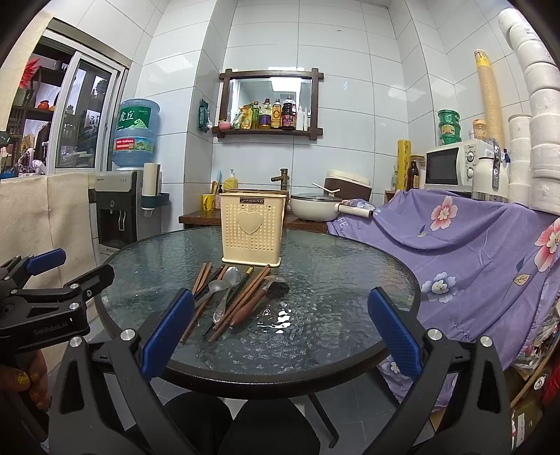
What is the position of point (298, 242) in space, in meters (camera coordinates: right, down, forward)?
(0.063, 0.056, 0.706)

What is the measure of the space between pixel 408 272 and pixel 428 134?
1160 mm

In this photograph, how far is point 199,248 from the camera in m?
0.580

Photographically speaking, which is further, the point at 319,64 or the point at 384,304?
the point at 319,64

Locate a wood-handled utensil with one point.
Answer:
[252,305]

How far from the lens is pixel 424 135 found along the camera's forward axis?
3.668 feet

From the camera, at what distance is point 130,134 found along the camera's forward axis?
0.859 meters

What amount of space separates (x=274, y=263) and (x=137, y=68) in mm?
1630

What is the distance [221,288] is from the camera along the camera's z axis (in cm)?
33.8

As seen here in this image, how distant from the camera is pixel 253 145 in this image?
145.4 cm

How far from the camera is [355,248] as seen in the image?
0.652m

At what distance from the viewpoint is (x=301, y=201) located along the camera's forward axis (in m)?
1.072

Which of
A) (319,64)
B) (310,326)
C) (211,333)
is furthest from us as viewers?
(319,64)

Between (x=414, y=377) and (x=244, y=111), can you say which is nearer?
(x=414, y=377)

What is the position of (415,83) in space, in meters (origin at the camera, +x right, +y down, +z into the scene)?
(1.013, -1.058, 1.100)

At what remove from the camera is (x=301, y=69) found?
1320mm

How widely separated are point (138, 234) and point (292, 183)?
3.419ft

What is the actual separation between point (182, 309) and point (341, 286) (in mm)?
348
